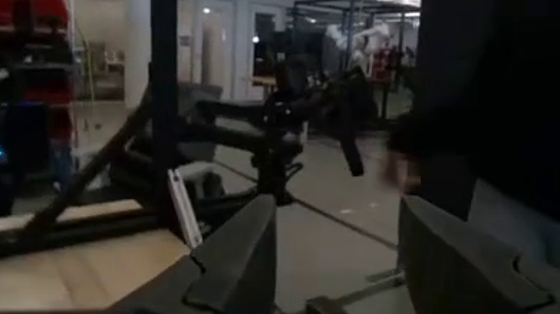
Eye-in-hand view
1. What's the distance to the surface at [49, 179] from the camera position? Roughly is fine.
383 centimetres.
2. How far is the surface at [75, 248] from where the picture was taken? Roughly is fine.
77 centimetres.
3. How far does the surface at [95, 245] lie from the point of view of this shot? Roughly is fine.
78 centimetres.
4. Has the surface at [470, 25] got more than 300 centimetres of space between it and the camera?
No.
